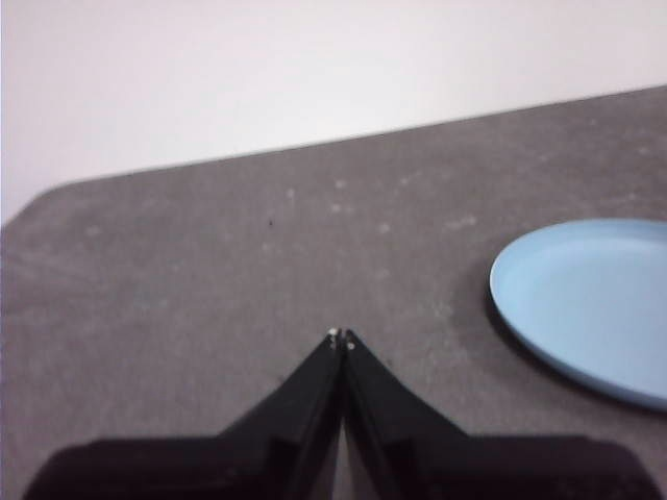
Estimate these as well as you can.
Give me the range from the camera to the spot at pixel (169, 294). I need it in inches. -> ~17 inches
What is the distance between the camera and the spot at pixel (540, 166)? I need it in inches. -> ~23 inches
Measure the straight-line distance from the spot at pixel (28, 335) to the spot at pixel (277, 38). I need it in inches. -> ~20 inches
